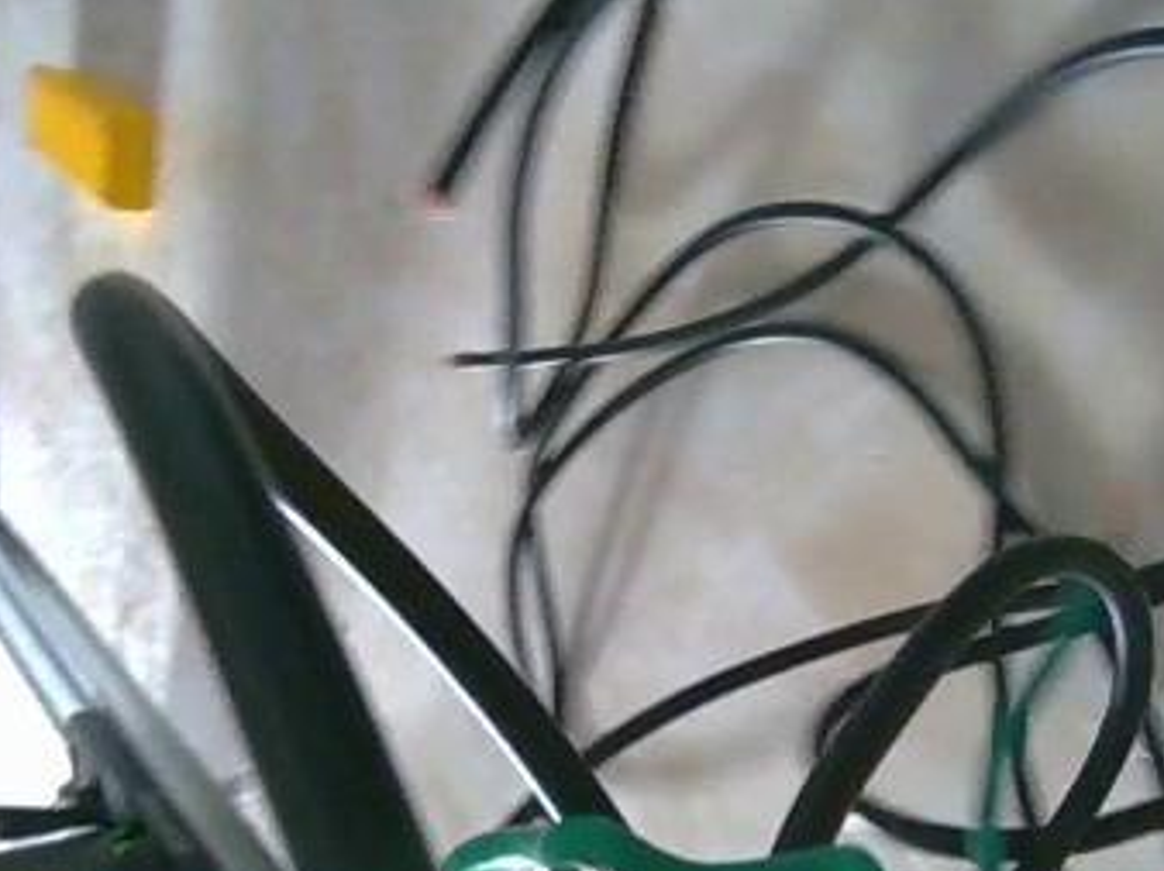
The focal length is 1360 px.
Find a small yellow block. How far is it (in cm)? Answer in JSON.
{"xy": [94, 129], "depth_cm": 41.7}
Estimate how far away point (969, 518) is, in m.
0.19
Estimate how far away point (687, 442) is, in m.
0.23
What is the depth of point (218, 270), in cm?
39.0
